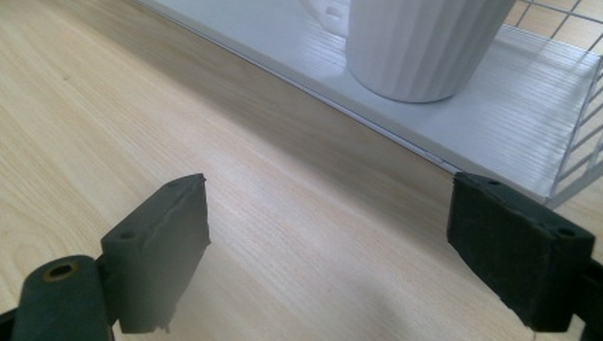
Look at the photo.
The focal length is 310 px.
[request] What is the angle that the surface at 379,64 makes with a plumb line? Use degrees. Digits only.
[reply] 2
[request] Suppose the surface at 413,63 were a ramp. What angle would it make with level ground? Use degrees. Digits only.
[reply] 90
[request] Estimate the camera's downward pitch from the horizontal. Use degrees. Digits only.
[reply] 55
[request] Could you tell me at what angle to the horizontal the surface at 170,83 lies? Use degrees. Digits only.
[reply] 0
